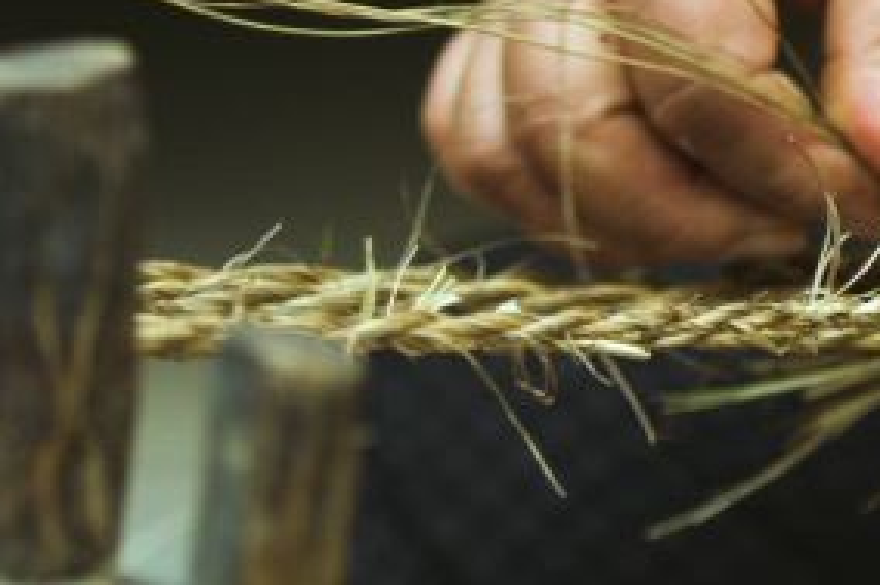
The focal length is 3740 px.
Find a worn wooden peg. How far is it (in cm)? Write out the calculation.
Position in the image: (51, 307)
Edge pixels: (38, 580), (63, 47)
Size in pixels = √((63 − 38)² + (580 − 47)²) = 534 px
Physical size ≈ 10.5 cm
Distance = focal length × physical size ÷ size in pixels = 3740 × 10.5 ÷ 534 = 73.5 cm
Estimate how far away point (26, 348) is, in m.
0.736
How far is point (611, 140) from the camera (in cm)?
109.4
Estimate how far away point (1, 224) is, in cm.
73.2
